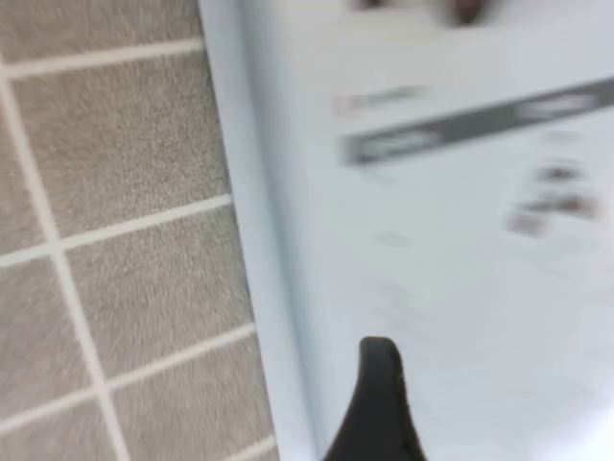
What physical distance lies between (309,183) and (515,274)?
9.5 centimetres

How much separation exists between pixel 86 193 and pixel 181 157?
28 mm

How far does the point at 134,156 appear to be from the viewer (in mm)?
165

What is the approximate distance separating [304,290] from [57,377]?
79 mm

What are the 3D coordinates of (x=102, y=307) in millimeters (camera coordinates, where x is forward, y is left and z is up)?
(169, 58, -20)

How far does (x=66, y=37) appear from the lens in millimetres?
150

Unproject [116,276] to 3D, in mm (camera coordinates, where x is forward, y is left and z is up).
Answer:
(169, 54, -11)

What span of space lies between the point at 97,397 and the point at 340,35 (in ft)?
0.437

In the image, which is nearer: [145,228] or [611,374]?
[145,228]

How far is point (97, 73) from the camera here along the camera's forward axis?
0.155 metres

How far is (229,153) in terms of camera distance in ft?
0.581

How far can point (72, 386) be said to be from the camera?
0.170 metres

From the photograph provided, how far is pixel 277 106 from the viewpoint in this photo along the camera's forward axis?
180 millimetres

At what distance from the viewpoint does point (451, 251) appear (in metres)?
0.214

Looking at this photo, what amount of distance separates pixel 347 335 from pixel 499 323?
6.5cm

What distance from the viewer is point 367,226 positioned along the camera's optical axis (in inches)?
7.82

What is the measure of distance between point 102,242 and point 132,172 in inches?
0.86

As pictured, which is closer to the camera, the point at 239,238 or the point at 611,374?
the point at 239,238

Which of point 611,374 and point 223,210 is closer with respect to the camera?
point 223,210

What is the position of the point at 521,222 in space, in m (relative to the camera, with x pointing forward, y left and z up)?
(0.224, -0.084, 0.006)

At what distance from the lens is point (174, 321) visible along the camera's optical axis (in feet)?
0.590
